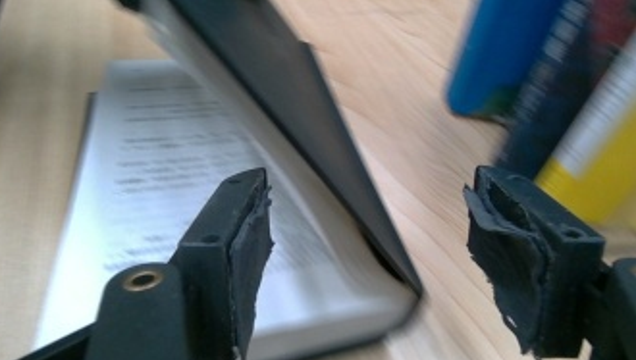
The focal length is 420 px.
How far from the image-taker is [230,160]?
0.25 metres

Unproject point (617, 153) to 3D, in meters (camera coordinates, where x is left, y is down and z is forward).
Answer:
(-0.150, -0.013, 0.201)

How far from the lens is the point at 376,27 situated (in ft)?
1.32

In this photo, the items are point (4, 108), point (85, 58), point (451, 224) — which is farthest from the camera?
point (85, 58)

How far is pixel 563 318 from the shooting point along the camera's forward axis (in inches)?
2.80

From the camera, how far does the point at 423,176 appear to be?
0.27 meters

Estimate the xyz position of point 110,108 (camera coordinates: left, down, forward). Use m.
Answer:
(0.134, -0.047, 0.276)

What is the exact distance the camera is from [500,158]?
0.861 feet

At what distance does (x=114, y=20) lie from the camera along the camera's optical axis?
0.37 m

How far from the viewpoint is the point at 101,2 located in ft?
1.27

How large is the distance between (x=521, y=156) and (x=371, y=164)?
9.3 cm

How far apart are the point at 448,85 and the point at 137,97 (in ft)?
0.73

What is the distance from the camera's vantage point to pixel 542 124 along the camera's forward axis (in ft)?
0.77

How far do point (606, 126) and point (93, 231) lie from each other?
0.820 feet

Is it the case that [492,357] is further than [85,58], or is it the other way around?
[85,58]

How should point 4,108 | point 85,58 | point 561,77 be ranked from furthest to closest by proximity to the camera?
point 85,58 → point 4,108 → point 561,77

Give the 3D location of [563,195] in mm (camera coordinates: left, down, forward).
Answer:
(-136, 9, 225)

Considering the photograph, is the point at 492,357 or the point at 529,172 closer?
the point at 492,357

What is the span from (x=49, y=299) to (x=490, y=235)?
0.637ft

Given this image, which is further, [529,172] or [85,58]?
[85,58]

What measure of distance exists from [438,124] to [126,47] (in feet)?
0.84

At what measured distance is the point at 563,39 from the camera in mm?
203

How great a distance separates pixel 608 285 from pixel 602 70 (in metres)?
0.19
